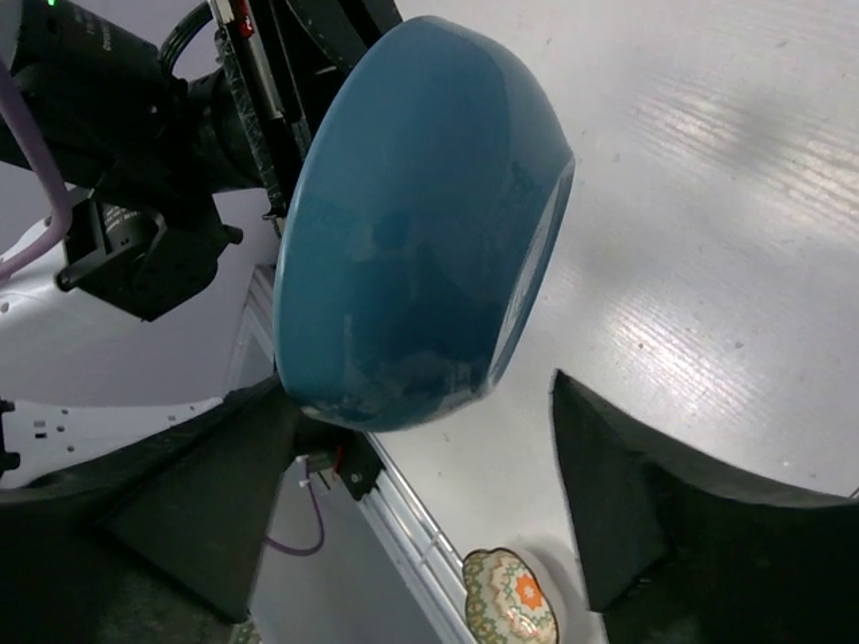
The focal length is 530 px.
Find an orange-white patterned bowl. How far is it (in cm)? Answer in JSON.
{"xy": [514, 603], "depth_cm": 45.2}
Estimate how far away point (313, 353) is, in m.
0.116
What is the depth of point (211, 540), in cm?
9.6
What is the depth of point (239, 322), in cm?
86.5
